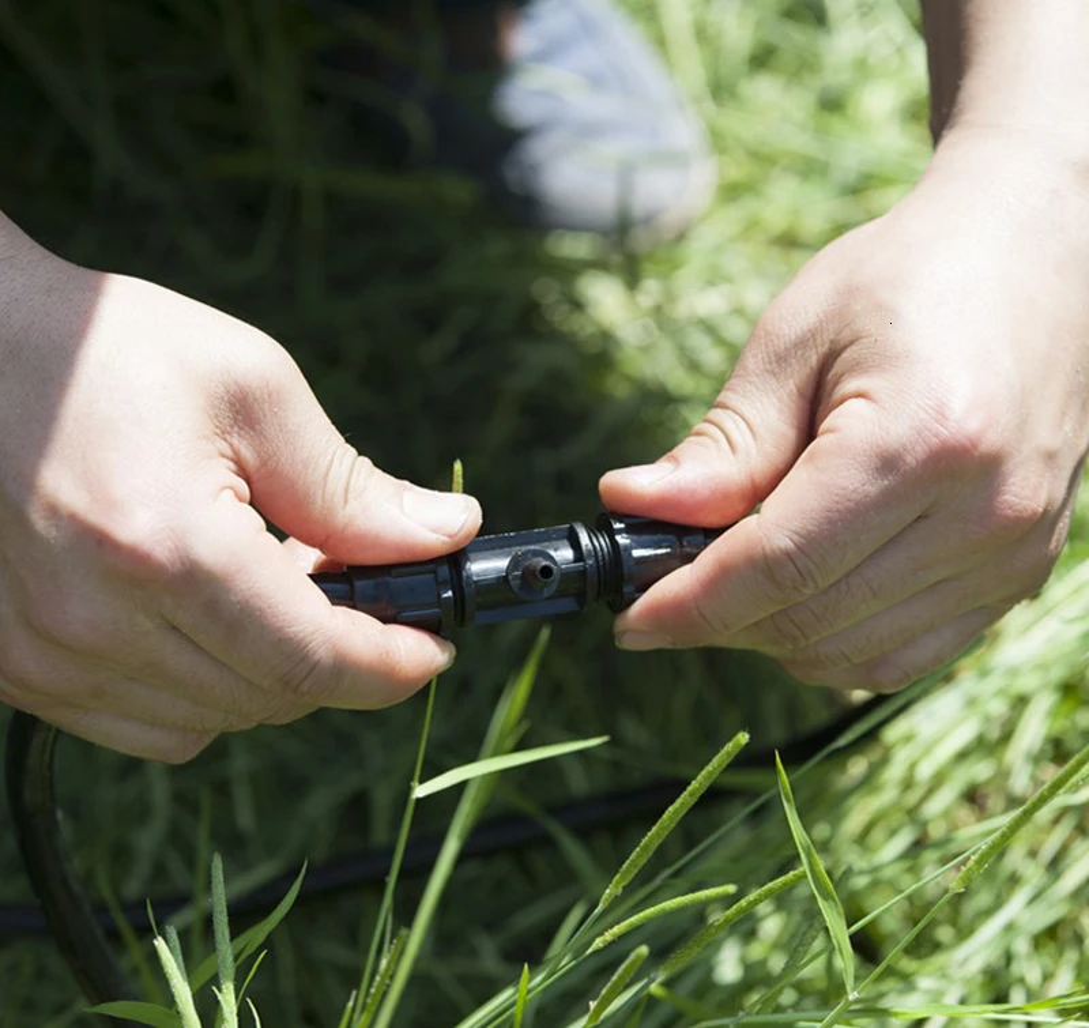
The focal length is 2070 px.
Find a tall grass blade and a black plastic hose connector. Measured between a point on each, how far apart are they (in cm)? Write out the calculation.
Tall grass blade: pixel (818, 881), depth ≈ 43.5 cm
Black plastic hose connector: pixel (523, 573), depth ≈ 44.5 cm
Offset across the image ≈ 9.0 cm
Depth offset = 44.5 - 43.5 = 1.0 cm
Total distance = √(offset across the image² + depth offset²) = √(9.0² + 1.0²) = 9.1 cm
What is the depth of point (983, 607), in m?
0.489
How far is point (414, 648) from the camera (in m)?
0.447
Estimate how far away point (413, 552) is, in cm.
44.8
